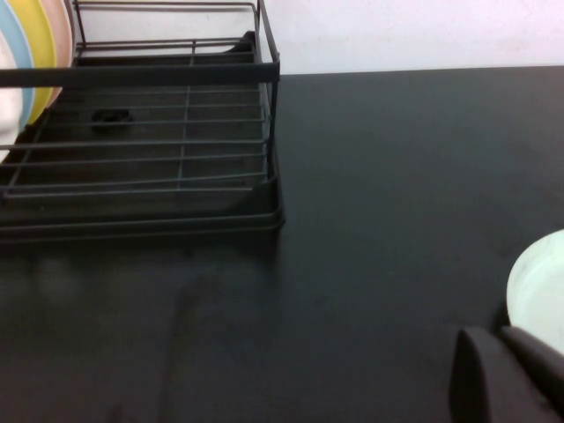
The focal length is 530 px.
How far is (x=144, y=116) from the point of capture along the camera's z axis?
0.55 metres

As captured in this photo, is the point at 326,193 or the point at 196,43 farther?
the point at 196,43

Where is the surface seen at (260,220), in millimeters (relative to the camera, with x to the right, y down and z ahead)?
(-15, -2, 436)

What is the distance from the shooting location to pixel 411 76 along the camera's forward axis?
660 millimetres

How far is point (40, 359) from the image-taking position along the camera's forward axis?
13.22 inches

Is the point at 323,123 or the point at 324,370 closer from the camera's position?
the point at 324,370

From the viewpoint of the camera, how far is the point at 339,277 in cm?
40.1

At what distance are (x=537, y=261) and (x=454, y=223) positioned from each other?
72mm

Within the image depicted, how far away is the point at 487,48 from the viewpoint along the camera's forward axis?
2.280ft

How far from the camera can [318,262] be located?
0.41 m

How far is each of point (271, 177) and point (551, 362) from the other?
35.9cm

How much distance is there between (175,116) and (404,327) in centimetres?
31.9

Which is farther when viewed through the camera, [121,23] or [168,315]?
[121,23]

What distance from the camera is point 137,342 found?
349mm

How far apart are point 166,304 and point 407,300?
0.17 m

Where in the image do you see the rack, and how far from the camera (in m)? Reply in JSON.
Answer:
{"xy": [177, 159], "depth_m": 0.484}

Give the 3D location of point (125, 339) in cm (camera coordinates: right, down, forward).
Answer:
(-10.0, 7.6, 35.0)

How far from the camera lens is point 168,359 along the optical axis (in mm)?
341
